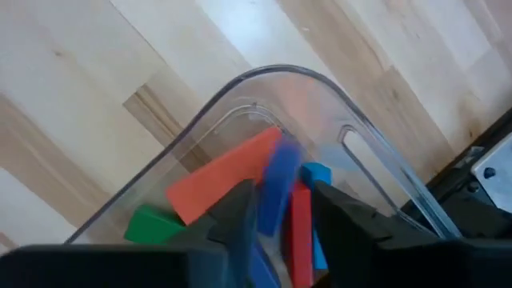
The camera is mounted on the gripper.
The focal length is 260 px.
The end effector points straight at the orange block located at (196, 192) after shifting 2.1 inches to the left and 1.4 inches down.
The along-axis distance from the fingertips to the orange block located at (196, 192) works out to 2.3 inches.
